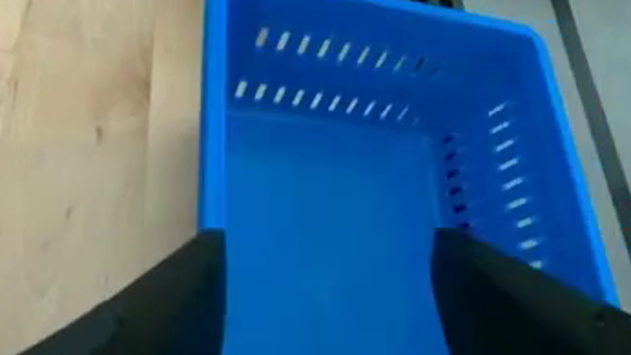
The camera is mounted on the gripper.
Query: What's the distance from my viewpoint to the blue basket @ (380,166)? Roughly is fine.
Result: The camera is 23 cm from the blue basket @ (380,166).
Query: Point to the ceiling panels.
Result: I'd need a view that shows the ceiling panels, and this one doesn't.
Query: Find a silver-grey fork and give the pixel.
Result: I can't spot any silver-grey fork.
